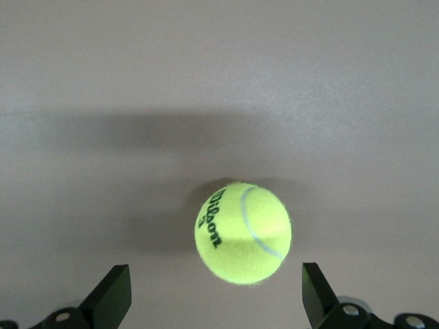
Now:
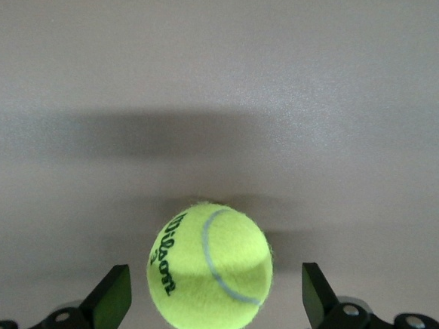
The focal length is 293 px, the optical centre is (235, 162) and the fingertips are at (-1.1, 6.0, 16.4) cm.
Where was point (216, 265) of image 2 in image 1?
[252, 225]
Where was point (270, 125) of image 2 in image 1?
[289, 122]
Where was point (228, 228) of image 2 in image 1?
[260, 200]
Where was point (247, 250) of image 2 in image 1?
[274, 216]
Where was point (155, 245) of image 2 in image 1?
[201, 213]
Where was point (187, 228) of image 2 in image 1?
[228, 199]
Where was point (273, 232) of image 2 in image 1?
[290, 210]
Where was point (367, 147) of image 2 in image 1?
[368, 141]
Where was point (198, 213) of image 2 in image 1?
[235, 189]
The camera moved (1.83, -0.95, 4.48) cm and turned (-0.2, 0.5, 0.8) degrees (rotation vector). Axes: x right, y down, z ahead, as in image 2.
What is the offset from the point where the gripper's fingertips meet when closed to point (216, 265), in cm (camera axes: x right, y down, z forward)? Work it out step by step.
In image 1: (252, 225)
Lens distortion: small
Without the rotation = (252, 225) rotated by (0.2, -0.5, -0.8) degrees = (250, 224)
Disparity in y = 224 - 265 = -41 px
Pixels from centre = 224 - 162 = 62 px
Depth = (focal length × move down - pixels from centre × move ahead) / disparity = (293 × (-0.95) - 62 × 4.48) / (-41) = (-278.35 - 277.76) / (-41) = -556.11 / (-41) = 13.6 cm
Right of the camera = (x - centre x) × depth / focal length = (216 - 235) × 13.6 / 293 = -0.9 cm
Down from the camera = (y - centre y) × depth / focal length = (265 - 162) × 13.6 / 293 = 4.8 cm
From the fingertips = (right, down, depth) - fingertips = (-0.9, 4.8, 13.6) - (-1.1, 6.0, 16.4) = (0.2, -1.2, -2.8) cm
Would closing now pinch that exact spot? maybe
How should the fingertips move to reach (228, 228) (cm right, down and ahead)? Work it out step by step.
In image 1: (260, 200)
Lens distortion: small
Without the rotation = (260, 200) rotated by (0.2, -0.5, -0.8) degrees = (258, 199)
Disparity in x = 258 - 228 = 30 px
Pixels from centre = 258 - 235 = 23 px
Depth = (focal length × move right - pixels from centre × move ahead) / disparity = (293 × 1.83 - 23 × 4.48) / 30 = (536.19 - 103.04) / 30 = 433.15 / 30 = 14.4 cm
Right of the camera = (x - centre x) × depth / focal length = (228 - 235) × 14.4 / 293 = -0.3 cm
Down from the camera = (y - centre y) × depth / focal length = (228 - 162) × 14.4 / 293 = 3.2 cm
From the fingertips = (right, down, depth) - fingertips = (-0.3, 3.2, 14.4) - (-1.1, 6.0, 16.4) = (0.8, -2.8, -2.0) cm
Would closing now pinch that exact spot? no
